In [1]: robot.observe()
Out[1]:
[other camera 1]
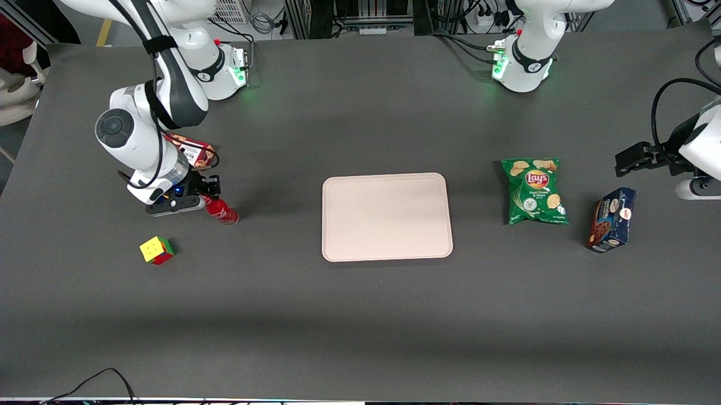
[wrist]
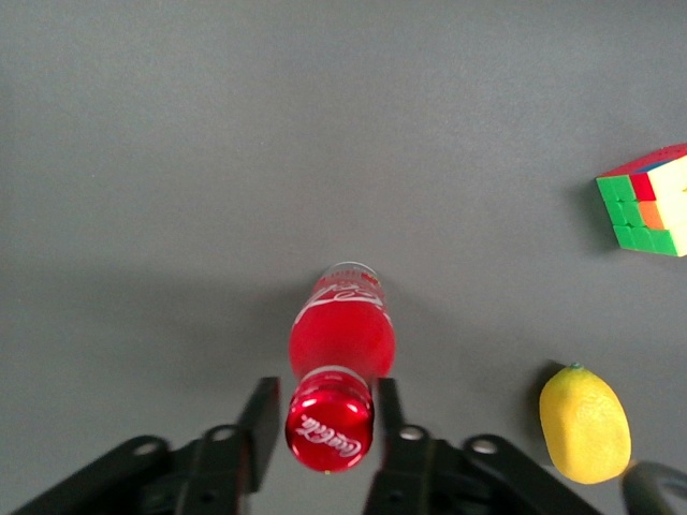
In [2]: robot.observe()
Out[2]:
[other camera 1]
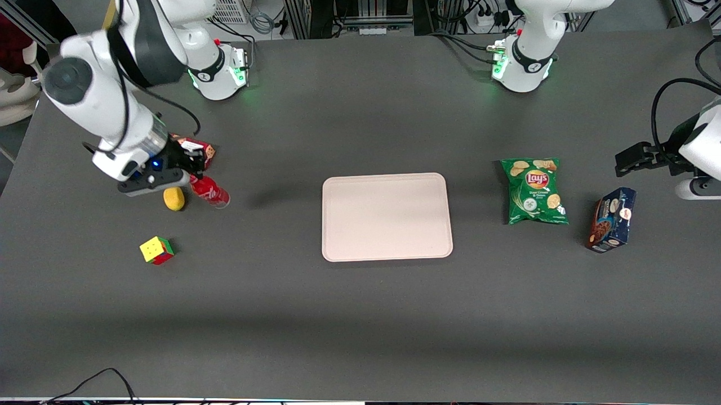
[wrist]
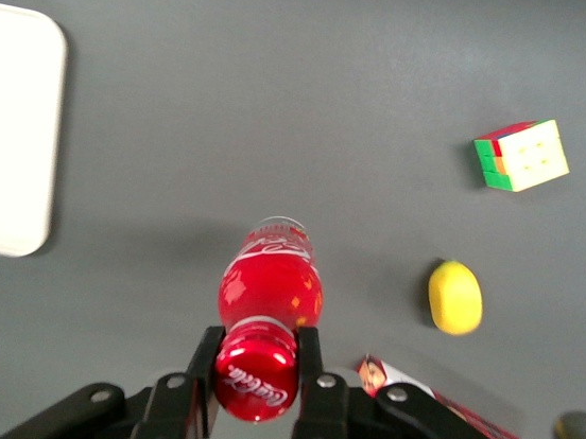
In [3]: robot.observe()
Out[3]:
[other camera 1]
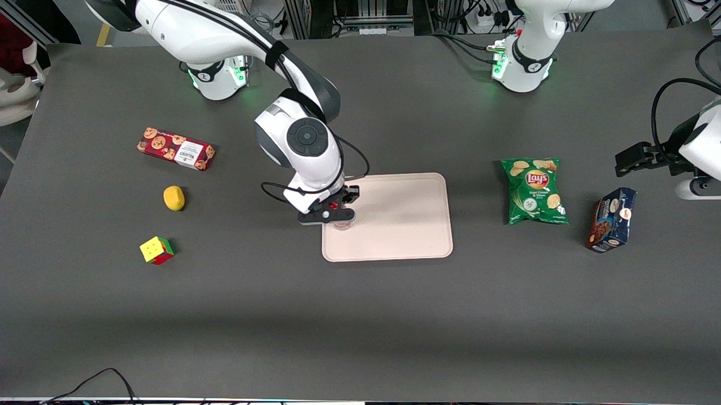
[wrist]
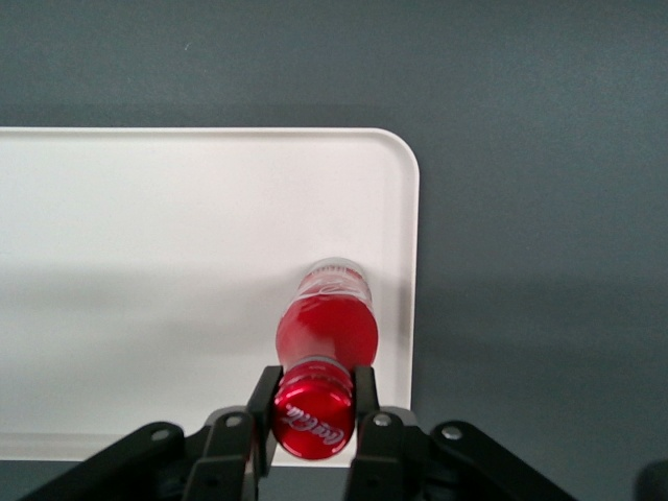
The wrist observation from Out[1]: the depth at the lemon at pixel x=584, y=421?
Roughly 11.0 inches from the viewpoint.
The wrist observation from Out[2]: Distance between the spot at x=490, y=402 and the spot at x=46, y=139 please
Best guess: 24.3 inches.
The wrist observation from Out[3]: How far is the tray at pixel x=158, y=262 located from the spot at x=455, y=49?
Estimated: 10.9 inches.
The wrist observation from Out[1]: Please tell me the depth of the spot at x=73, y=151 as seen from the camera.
The camera is 11.8 inches from the spot at x=73, y=151.
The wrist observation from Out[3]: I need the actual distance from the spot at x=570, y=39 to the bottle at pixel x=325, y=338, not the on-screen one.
Roughly 11.2 inches in a straight line.
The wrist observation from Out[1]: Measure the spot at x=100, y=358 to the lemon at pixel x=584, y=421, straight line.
Roughly 14.1 inches in a straight line.
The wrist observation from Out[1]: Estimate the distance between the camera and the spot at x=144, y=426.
Close to 12.9 inches.
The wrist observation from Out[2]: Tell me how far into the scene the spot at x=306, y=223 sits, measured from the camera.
Roughly 18.5 inches from the viewpoint.
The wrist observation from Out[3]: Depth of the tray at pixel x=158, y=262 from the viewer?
Its depth is about 12.4 inches.
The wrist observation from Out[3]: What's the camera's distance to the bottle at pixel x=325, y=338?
Depth: 6.8 inches.
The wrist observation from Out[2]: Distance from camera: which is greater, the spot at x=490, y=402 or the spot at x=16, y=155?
The spot at x=490, y=402 is further.
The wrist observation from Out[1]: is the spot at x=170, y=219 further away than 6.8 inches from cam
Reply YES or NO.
YES.
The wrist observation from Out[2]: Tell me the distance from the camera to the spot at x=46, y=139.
The spot at x=46, y=139 sits about 17.3 inches away.
